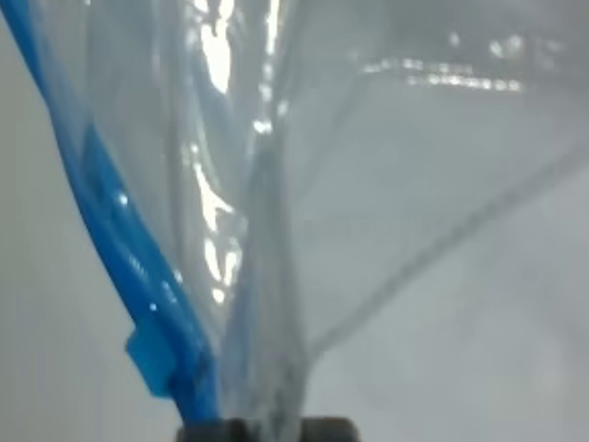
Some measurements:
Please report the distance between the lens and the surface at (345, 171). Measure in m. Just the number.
0.210
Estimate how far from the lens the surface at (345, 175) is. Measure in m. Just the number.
0.210
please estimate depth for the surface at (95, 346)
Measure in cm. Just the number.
28.2
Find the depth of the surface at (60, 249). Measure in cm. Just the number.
29.1
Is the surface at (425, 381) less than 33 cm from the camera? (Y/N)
Y
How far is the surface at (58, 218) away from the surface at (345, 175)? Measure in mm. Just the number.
102
